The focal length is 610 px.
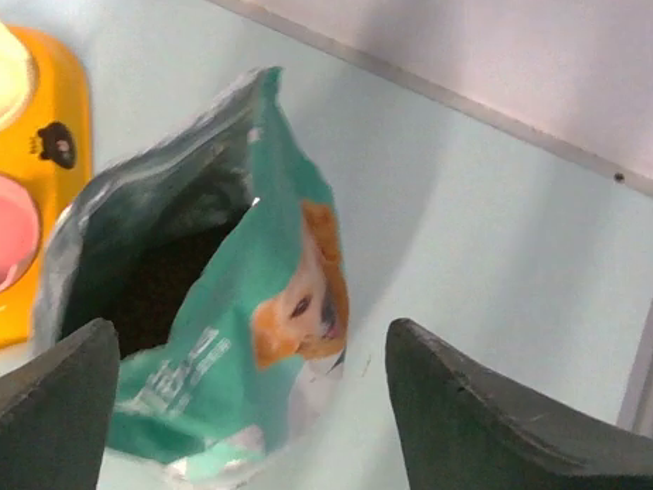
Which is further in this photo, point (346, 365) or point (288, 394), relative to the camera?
point (346, 365)

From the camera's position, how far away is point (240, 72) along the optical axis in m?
0.703

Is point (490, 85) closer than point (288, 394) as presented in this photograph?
No

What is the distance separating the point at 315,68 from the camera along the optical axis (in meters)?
0.720

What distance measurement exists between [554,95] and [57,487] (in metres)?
0.687

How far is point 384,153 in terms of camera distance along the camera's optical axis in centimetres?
69.6

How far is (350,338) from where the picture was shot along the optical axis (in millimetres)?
619

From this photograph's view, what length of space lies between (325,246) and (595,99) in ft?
1.494

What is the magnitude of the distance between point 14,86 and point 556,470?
679 mm

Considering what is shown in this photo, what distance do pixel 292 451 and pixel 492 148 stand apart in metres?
0.402

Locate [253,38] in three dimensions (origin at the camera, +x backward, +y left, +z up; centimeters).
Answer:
(-72.1, 8.9, 24.5)

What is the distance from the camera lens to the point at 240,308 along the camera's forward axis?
10.78 inches

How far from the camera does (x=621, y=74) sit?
2.074ft

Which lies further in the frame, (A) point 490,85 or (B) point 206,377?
(A) point 490,85

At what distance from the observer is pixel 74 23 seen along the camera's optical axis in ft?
2.270

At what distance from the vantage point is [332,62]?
72.5cm

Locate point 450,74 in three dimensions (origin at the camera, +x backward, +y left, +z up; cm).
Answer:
(-72.0, -13.9, 19.6)
